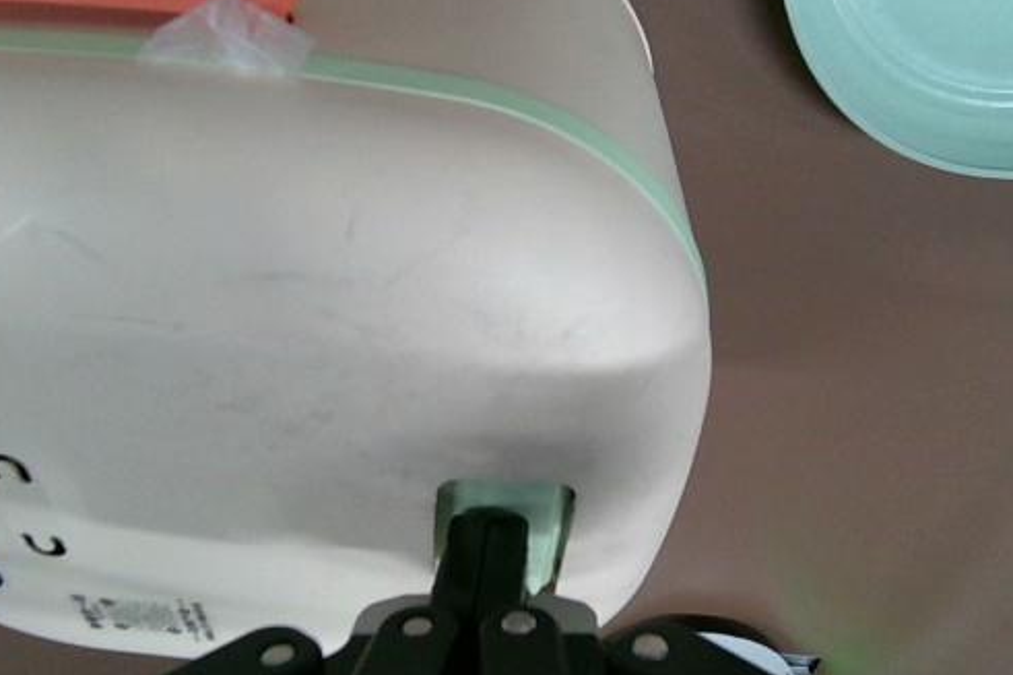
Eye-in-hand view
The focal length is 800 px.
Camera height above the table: 0.27 m
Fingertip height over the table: 0.18 m
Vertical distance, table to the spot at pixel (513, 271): 0.18 m
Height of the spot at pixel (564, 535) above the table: 0.18 m
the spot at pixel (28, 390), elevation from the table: 0.18 m
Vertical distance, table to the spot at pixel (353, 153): 0.17 m
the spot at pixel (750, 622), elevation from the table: 0.00 m
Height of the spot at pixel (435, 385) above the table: 0.18 m
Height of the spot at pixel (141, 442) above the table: 0.18 m
